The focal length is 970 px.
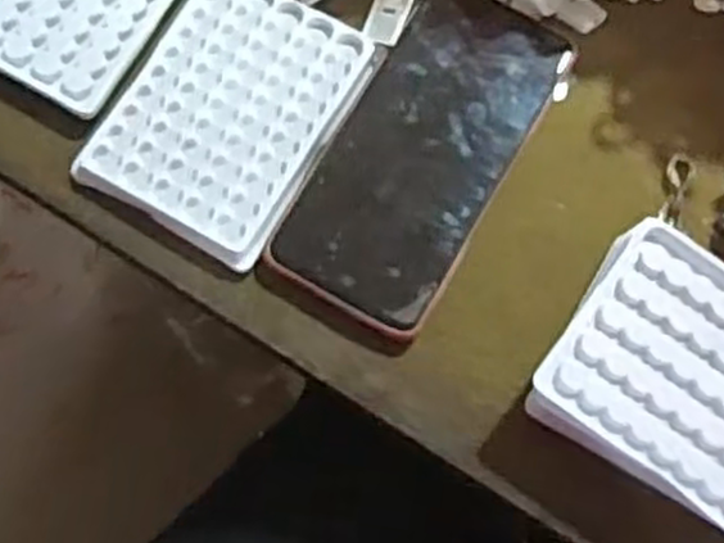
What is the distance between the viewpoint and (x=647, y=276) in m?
0.412

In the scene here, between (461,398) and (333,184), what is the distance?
0.110 m

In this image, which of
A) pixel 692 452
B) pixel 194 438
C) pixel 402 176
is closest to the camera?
pixel 692 452

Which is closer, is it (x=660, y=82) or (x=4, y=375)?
(x=660, y=82)

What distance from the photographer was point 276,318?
16.55 inches

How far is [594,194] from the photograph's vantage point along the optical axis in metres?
0.451

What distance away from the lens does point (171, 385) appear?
3.482 feet

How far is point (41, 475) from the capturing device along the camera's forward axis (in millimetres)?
1092

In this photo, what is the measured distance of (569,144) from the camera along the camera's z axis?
0.455m

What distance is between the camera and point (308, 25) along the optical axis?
458mm

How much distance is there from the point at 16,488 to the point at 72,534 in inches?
3.81

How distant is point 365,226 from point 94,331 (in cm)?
76.4

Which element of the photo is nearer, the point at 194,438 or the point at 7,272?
the point at 194,438

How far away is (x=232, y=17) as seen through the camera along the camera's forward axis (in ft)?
1.499

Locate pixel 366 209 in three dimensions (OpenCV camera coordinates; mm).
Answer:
(2, -27, 430)

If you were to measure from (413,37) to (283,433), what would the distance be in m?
0.226

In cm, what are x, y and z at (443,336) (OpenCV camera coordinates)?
(3.6, 2.9, 43.0)

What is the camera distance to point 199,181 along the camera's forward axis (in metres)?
0.431

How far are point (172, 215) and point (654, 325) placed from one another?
0.209 m

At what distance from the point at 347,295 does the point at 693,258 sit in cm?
14.7

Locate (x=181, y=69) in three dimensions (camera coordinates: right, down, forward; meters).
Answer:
(-0.083, -0.092, 0.447)

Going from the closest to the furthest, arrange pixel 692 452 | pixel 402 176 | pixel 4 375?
pixel 692 452 → pixel 402 176 → pixel 4 375

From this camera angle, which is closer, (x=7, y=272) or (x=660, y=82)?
(x=660, y=82)
